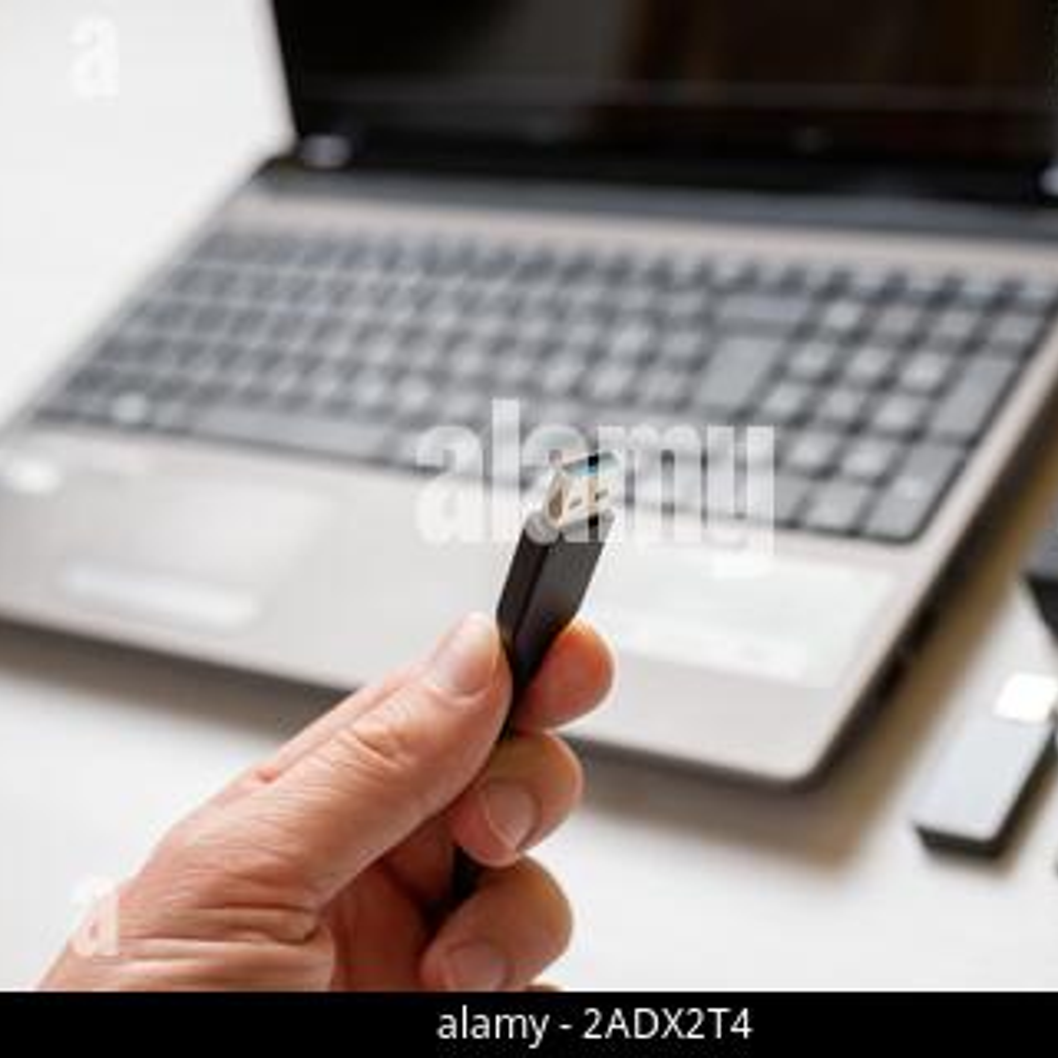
Query: What does the keyboard key seen at column 914, row 494 measure lengthwise? No need to be exact.
Result: The longest side of the keyboard key seen at column 914, row 494 is approximately 3 cm.
Query: Report the longest visible dimension of the laptop keyboard seen at column 573, row 358. No need to be exact.
Result: The overall length of the laptop keyboard seen at column 573, row 358 works out to 28 cm.
